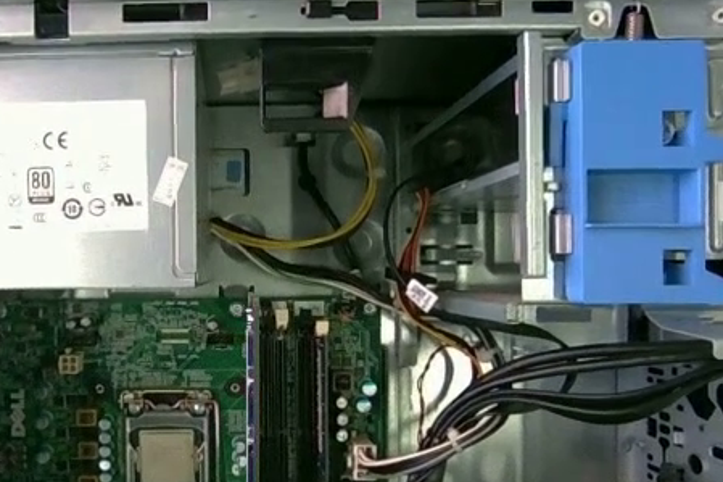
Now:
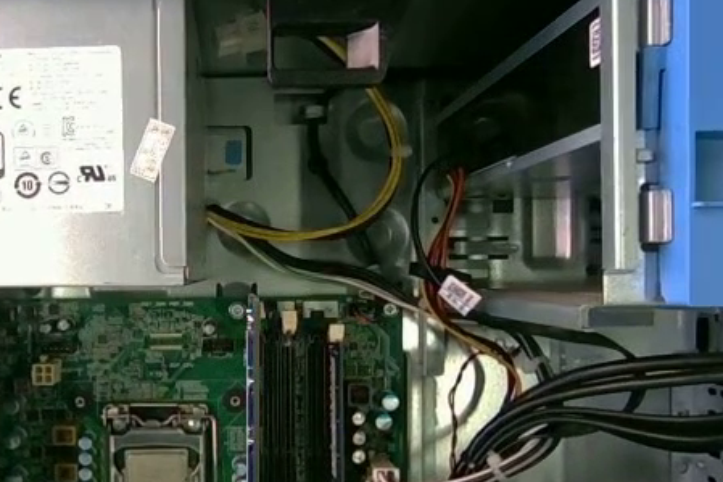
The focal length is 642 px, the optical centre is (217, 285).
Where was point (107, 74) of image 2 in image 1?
[134, 122]
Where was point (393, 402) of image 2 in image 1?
[372, 388]
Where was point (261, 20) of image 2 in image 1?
[256, 69]
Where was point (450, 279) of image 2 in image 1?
[413, 282]
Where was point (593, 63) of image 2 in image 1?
[516, 112]
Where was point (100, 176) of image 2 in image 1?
[129, 202]
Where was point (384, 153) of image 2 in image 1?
[363, 173]
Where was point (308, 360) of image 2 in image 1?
[298, 352]
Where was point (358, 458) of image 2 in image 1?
[341, 437]
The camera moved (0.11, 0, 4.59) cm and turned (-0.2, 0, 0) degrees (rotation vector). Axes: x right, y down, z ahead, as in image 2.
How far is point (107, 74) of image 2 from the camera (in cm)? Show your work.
Match in image 1: (134, 122)
Lens distortion: small
Without the rotation = (134, 122) rotated by (0.2, 0, 0) degrees = (134, 120)
Disparity in y = 120 - 74 = 46 px
Pixels from centre = 120 - 285 = -165 px
Depth = (focal length * move down - pixels from centre * move ahead) / disparity = (642 * 0 - (-165) * 4.59) / 46 = (0 - (-757.35)) / 46 = 757.35 / 46 = 16.5 cm
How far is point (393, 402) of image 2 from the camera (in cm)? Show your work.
Match in image 1: (372, 388)
Lens distortion: small
Without the rotation = (372, 388) rotated by (0.2, 0, 0) degrees = (372, 386)
Disparity in x = 372 - 393 = -21 px
Pixels from centre = 372 - 217 = 155 px
Depth = (focal length * move right - pixels from centre * move ahead) / disparity = (642 * 0.11 - 155 * 4.59) / (-21) = (70.62 - 711.45) / (-21) = -640.83 / (-21) = 30.5 cm
